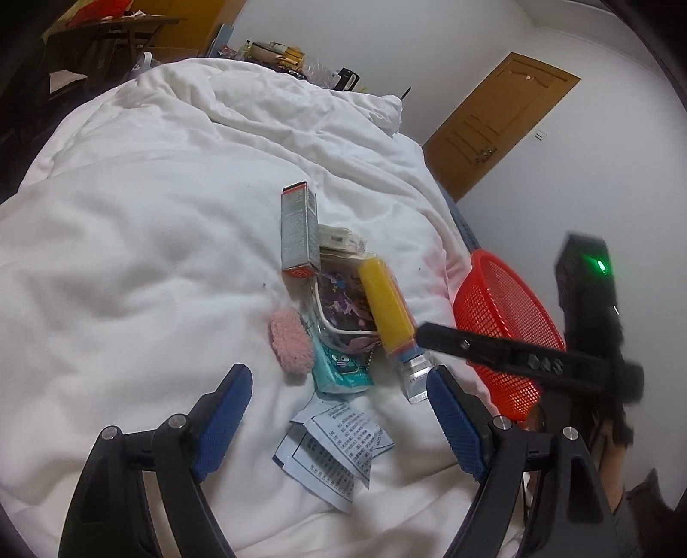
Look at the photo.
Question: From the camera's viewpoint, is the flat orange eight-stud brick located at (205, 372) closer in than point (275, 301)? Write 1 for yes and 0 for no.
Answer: There isn't a flat orange eight-stud brick in this view.

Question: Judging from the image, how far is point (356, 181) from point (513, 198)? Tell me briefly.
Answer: 1596 millimetres

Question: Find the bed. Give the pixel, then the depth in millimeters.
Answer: (129, 258), 113 millimetres

